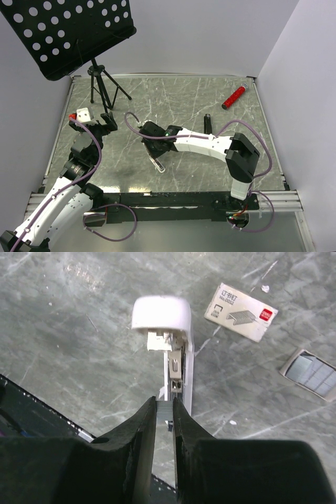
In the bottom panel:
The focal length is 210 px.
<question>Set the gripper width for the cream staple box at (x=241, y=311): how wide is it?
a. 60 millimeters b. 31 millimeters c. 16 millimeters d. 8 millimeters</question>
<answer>b. 31 millimeters</answer>
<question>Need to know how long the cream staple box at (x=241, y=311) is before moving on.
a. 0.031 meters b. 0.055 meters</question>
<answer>b. 0.055 meters</answer>
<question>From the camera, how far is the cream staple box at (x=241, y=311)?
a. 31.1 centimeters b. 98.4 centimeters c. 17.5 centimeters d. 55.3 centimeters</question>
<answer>c. 17.5 centimeters</answer>
